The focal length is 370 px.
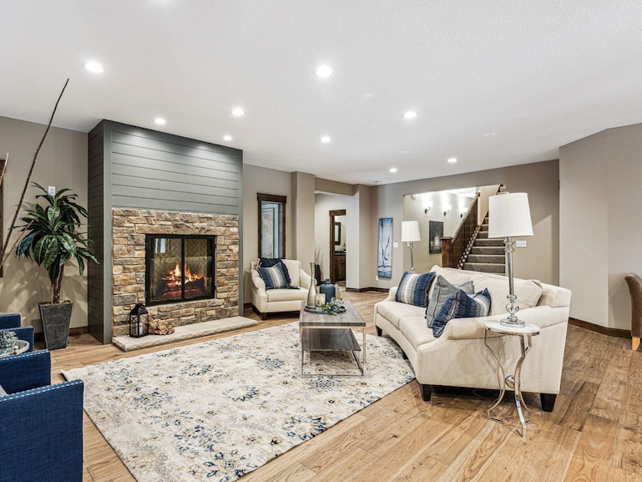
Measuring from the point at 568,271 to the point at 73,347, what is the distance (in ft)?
21.3

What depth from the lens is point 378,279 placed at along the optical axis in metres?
9.02

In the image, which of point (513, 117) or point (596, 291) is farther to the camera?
point (596, 291)

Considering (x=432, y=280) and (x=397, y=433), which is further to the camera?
(x=432, y=280)

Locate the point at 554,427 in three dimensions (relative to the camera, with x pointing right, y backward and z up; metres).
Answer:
(1.53, -2.60, -1.23)

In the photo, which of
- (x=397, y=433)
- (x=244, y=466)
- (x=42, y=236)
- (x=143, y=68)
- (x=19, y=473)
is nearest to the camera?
(x=19, y=473)

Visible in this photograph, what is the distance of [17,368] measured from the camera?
1937 millimetres

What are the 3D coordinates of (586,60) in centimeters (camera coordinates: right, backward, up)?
(204, -309, 140)

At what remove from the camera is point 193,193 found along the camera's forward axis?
5.07 meters

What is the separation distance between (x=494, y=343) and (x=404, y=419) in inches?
34.0

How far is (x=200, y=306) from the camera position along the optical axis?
5155 millimetres

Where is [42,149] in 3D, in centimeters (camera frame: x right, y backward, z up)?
(-324, -408, 106)

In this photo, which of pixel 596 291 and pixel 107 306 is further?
pixel 596 291

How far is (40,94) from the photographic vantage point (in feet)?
11.2

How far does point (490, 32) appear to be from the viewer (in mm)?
2660

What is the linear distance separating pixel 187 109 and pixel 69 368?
2.84 m

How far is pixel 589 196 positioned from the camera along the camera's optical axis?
17.3 ft

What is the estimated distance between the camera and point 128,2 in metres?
2.18

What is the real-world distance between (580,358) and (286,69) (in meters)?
4.09

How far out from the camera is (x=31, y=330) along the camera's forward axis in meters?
2.68

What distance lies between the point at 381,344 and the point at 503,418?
1.79 meters

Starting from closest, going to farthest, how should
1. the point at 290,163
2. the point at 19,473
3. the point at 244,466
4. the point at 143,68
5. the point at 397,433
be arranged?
the point at 19,473, the point at 244,466, the point at 397,433, the point at 143,68, the point at 290,163

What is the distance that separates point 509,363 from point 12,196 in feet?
17.1
